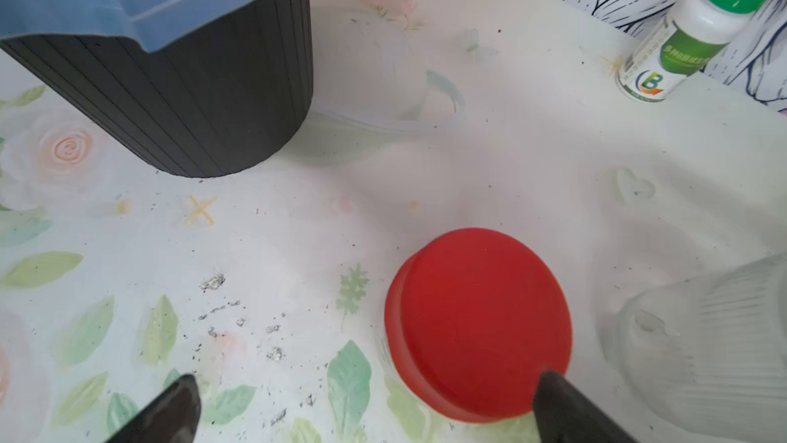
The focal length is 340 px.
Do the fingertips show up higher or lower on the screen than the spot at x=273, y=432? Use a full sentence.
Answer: In the image, the fingertips appear higher than the spot at x=273, y=432.
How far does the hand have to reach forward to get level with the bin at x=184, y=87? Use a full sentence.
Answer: The forward distance from the fingertips along the gripper's pointing direction to the bin at x=184, y=87 is 13.1 centimeters.
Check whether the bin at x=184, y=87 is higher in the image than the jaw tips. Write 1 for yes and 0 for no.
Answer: 1.
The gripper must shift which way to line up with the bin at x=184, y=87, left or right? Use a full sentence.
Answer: With respect to the fingers, the bin at x=184, y=87 is located on the left.
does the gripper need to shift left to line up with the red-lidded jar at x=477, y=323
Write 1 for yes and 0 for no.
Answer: 0
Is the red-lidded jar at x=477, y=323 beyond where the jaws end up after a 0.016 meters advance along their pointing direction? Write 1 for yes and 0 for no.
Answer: 1
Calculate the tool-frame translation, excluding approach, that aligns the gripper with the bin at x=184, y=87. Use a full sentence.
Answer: Aligning the claw with the bin at x=184, y=87 in the gripper's own frame takes 10.4 centimeters to the left and 5.3 centimeters up.
